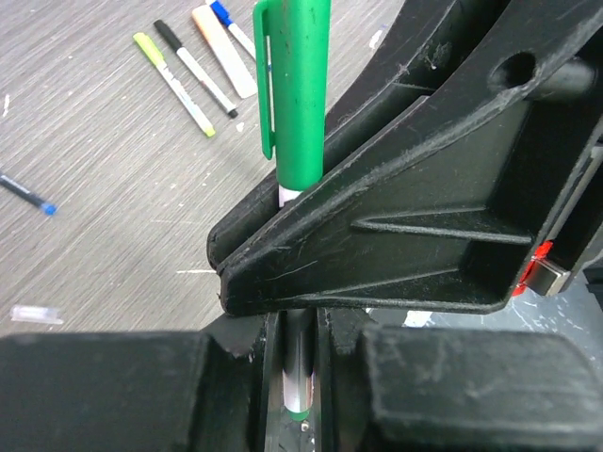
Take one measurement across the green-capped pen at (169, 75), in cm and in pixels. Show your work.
Actual size ≈ 14.2 cm
Endpoints: (138, 33), (213, 134)
Size in the image = sqrt((213 - 138)^2 + (134 - 33)^2) = 126 px
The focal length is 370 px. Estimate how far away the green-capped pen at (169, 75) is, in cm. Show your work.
Distance = focal length * actual size / size in the image = 370 * 14.2 / 126 = 41.7 cm
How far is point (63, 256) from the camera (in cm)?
36.9
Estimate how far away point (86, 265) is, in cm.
37.3
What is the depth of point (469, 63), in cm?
7.8
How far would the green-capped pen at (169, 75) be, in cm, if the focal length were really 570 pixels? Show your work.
Distance = focal length * actual size / size in the image = 570 * 14.2 / 126 = 64.2 cm
